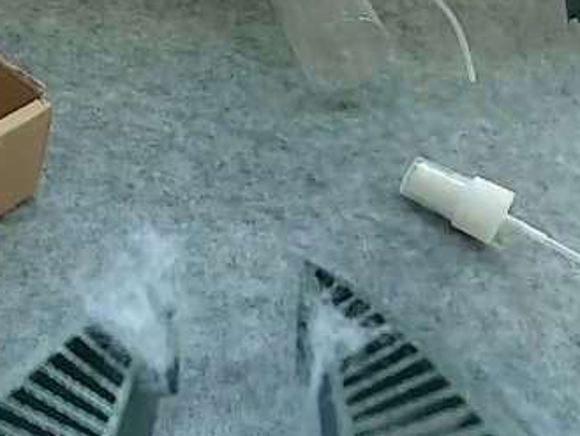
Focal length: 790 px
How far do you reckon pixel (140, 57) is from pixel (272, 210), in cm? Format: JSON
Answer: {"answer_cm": 9.8}
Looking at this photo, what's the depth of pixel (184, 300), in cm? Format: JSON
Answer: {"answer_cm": 25.4}
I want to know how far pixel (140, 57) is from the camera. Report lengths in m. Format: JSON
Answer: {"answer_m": 0.334}
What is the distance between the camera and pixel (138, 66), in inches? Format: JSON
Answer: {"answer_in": 13.0}
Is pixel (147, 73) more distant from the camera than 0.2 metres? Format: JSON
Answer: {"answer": true}
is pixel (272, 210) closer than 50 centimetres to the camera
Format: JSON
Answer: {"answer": true}
